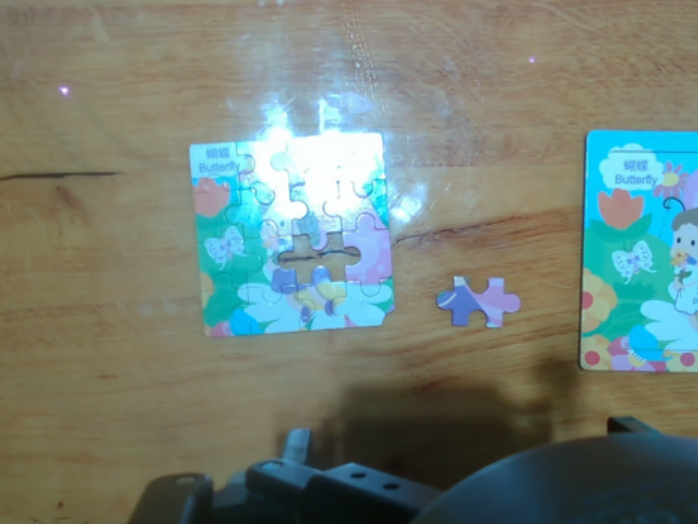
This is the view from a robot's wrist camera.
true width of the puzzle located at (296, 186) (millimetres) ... 120
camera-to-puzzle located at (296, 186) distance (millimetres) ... 424
